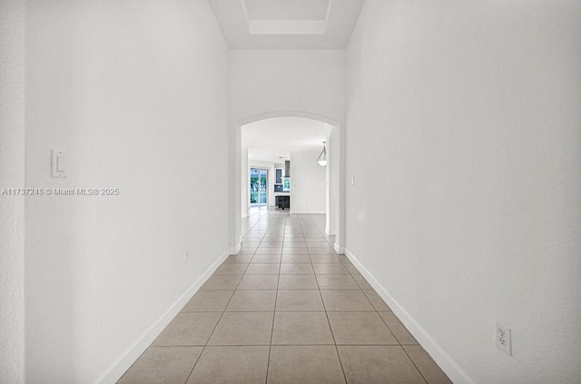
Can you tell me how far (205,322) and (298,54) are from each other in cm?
394

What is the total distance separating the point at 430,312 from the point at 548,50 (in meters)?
1.48

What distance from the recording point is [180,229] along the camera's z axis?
8.20ft

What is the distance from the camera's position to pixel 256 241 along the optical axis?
18.6 ft

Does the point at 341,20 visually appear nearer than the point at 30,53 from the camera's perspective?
No

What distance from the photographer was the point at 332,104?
4414 mm

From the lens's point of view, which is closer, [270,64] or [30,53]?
[30,53]

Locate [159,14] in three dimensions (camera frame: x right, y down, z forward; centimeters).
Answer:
(-96, -131, 208)

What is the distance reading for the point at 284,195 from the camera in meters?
14.1

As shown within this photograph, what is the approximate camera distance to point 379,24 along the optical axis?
9.09 feet

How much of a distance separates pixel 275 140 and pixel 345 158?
17.5ft

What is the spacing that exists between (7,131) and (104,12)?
0.84m

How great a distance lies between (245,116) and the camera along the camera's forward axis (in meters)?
4.41

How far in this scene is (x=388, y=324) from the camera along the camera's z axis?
219 cm

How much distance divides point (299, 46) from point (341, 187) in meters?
2.27

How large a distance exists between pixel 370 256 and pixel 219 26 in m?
3.54

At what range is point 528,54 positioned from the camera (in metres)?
1.06

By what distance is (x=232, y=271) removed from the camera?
11.7 ft

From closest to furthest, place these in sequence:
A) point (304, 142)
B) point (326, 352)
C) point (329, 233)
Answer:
point (326, 352)
point (329, 233)
point (304, 142)

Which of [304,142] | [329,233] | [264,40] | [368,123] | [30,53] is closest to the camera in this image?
[30,53]

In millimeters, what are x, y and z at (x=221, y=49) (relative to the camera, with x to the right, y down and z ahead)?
(-963, -1977, 3930)

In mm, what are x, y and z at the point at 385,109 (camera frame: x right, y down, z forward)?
(876, -763, 2615)
